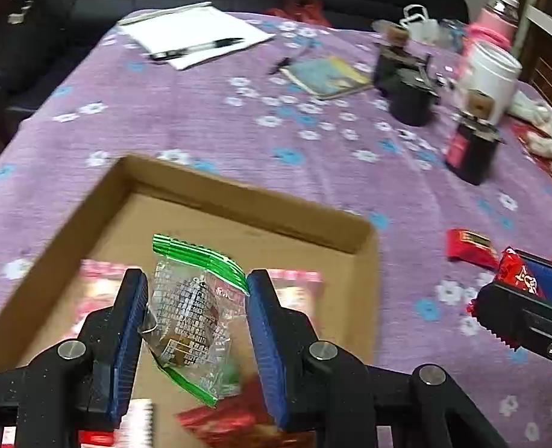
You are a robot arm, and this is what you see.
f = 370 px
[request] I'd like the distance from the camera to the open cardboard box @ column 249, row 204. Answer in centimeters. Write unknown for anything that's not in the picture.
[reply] I'd say 27.8 cm.
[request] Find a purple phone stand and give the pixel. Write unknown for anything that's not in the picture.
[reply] unknown
